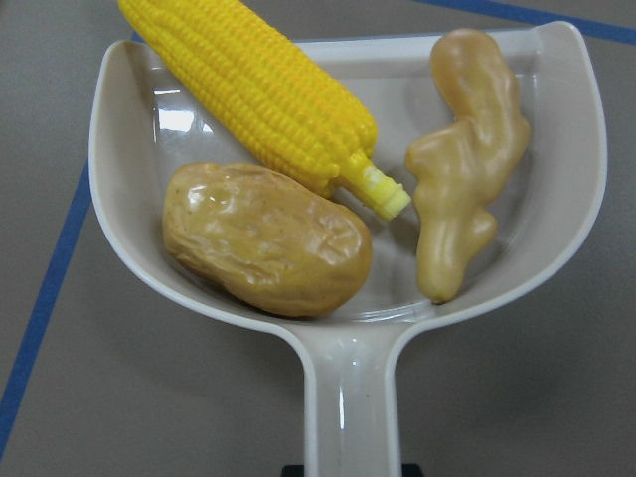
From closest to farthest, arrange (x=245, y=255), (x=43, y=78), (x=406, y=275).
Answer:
(x=245, y=255)
(x=406, y=275)
(x=43, y=78)

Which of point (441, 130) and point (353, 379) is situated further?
point (441, 130)

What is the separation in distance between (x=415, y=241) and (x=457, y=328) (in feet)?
0.15

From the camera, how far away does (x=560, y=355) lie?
21.8cm

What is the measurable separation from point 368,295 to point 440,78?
106mm

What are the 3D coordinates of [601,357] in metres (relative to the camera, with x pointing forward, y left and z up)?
(0.218, -0.134, -0.055)

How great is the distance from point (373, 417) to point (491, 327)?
10.0 cm

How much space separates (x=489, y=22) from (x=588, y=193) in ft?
0.41

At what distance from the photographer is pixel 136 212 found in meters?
0.21

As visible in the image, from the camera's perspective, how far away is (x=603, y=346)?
0.718 feet

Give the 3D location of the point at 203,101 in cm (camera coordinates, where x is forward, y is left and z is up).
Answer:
(22.6, 5.6, 6.8)

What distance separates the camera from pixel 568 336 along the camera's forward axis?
0.723 ft

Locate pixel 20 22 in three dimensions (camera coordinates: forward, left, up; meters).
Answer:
(0.272, 0.177, 0.130)

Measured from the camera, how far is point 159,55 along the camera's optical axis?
0.23m

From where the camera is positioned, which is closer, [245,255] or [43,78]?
[245,255]

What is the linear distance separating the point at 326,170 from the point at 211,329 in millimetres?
97

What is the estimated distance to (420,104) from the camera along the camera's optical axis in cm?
23.9

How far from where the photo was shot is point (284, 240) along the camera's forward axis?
0.18 metres

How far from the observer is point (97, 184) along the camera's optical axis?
0.628ft

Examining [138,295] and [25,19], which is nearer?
[138,295]

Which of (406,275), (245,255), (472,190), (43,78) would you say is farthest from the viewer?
(43,78)

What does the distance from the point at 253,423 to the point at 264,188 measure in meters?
0.11

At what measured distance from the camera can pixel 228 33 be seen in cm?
21.0
